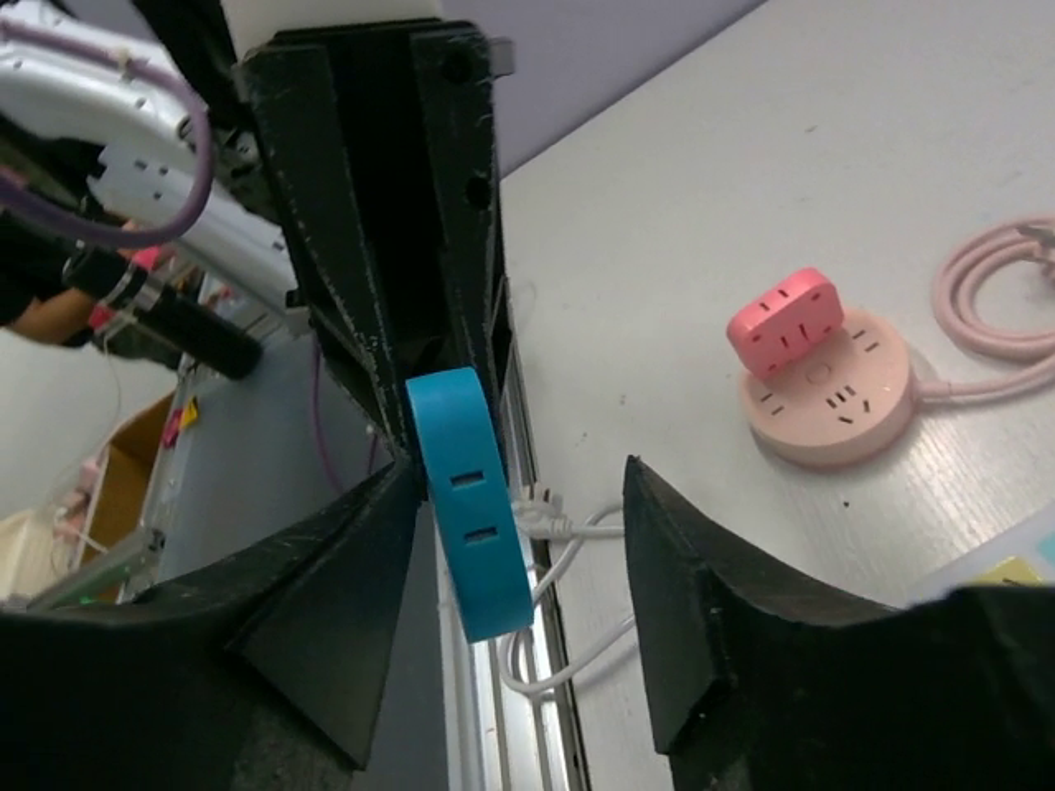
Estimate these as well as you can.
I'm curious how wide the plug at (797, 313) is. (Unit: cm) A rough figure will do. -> 6
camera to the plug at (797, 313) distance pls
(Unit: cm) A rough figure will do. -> 37
